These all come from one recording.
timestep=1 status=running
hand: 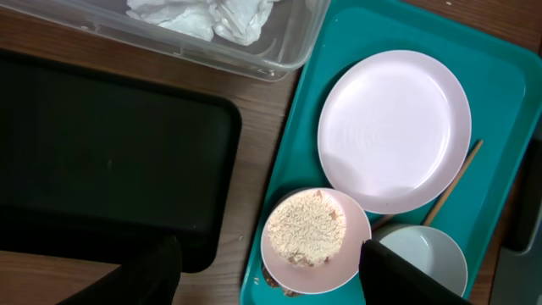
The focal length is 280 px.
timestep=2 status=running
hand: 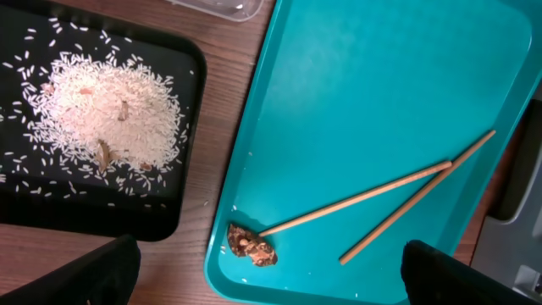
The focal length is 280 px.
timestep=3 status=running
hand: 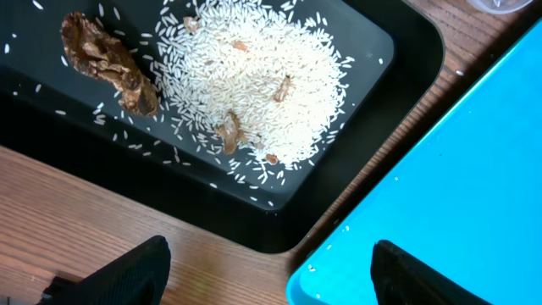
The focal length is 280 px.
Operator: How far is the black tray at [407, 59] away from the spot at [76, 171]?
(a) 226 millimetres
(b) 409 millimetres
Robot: a
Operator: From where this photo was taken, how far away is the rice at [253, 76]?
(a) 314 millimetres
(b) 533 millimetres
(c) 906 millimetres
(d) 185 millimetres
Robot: d
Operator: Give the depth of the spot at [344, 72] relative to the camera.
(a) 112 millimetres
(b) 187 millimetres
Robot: b
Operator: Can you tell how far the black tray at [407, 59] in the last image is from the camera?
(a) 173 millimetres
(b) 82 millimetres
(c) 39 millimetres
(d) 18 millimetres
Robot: a
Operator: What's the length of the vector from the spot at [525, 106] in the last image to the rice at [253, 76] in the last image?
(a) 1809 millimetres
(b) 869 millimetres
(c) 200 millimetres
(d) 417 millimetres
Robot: c
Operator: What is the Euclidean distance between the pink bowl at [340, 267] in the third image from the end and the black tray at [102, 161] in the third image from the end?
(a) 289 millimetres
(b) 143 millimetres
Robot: a
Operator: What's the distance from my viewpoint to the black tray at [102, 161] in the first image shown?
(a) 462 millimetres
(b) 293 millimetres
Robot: b
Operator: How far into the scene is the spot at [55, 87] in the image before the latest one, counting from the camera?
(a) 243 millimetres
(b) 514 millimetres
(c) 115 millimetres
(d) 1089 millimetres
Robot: a
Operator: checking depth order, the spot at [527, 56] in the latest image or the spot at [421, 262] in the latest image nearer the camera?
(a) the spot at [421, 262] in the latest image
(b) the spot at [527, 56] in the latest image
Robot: a
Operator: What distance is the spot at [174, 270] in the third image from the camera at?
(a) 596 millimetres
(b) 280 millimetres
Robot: b
